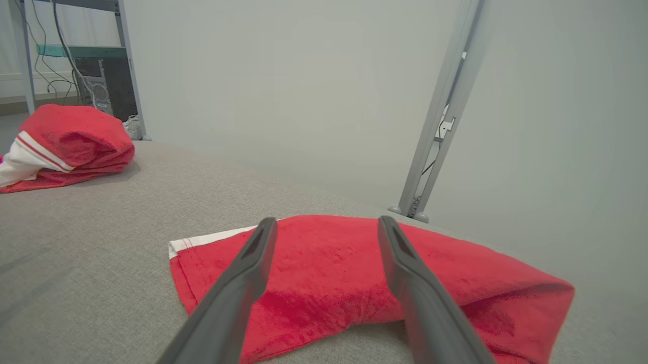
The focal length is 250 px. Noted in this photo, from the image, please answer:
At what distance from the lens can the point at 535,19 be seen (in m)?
0.437

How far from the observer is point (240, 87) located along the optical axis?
710mm

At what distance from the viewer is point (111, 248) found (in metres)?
0.246

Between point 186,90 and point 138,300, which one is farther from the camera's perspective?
point 186,90

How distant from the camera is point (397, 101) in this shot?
1.906 feet

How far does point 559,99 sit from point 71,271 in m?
0.777

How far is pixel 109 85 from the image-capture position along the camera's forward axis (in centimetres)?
133.1

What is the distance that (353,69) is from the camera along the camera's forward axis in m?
0.587

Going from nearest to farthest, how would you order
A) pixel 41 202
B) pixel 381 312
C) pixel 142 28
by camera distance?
pixel 381 312, pixel 41 202, pixel 142 28

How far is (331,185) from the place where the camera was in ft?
2.406

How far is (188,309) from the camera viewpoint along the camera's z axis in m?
0.193

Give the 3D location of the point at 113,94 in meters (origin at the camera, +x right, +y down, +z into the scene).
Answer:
(-1.174, -0.598, 1.361)

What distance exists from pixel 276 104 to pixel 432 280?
0.705 metres

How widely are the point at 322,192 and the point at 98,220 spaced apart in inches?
11.86

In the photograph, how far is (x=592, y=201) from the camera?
0.514 metres

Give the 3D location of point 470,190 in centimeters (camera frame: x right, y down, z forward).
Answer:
(35.3, -2.8, 60.4)

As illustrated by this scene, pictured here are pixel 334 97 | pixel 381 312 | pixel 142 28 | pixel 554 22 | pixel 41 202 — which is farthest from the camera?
pixel 142 28

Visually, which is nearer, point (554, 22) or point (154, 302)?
point (154, 302)

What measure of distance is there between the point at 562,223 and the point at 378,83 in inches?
20.80

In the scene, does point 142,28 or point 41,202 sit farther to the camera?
point 142,28

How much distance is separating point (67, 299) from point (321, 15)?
656mm

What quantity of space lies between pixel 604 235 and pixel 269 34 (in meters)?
0.909

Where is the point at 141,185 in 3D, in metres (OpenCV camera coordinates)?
(-0.263, -0.024, 0.358)
